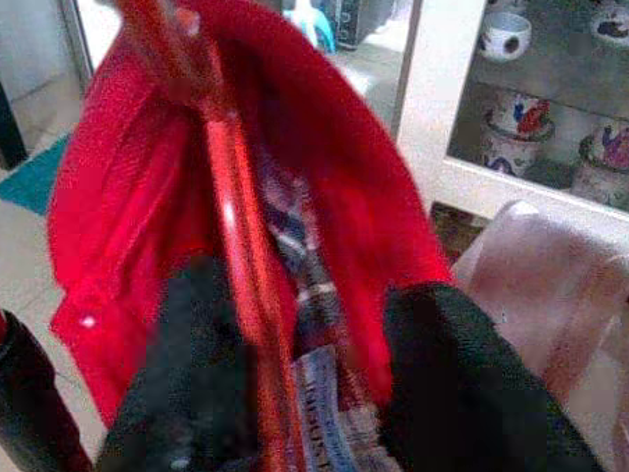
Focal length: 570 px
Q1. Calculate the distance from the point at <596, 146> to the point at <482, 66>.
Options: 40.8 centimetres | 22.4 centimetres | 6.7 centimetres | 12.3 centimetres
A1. 22.4 centimetres

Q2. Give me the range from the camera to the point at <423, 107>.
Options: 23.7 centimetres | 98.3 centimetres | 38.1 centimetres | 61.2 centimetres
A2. 61.2 centimetres

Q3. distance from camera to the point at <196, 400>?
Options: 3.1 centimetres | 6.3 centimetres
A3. 6.3 centimetres

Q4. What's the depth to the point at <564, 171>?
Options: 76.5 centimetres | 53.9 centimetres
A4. 76.5 centimetres

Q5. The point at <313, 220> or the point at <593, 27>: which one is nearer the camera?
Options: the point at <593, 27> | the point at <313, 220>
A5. the point at <313, 220>

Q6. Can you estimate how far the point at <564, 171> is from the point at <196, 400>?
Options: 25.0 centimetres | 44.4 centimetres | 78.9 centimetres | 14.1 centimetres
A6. 78.9 centimetres

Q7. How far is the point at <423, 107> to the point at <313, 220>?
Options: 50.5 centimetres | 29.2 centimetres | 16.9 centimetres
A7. 50.5 centimetres

